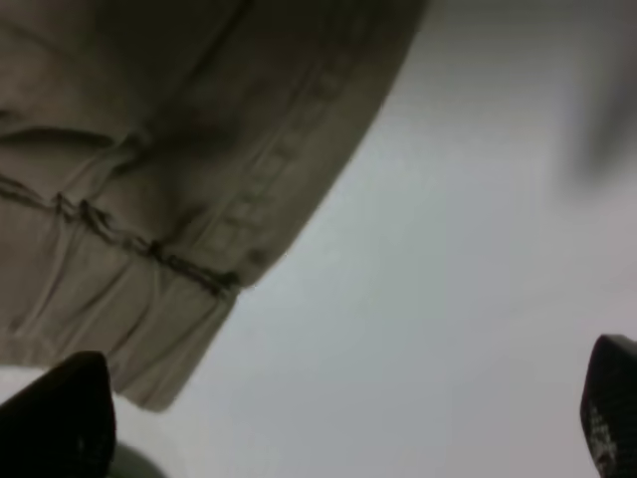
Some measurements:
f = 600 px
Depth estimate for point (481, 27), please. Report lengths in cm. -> Approximately 14.5 cm.
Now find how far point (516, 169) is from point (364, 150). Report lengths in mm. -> Approximately 41 mm.
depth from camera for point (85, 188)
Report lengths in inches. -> Approximately 5.9 in.
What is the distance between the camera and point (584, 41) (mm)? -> Approximately 146 mm.
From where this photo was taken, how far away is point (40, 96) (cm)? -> Approximately 14.1 cm.
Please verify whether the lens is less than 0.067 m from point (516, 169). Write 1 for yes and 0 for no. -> 0
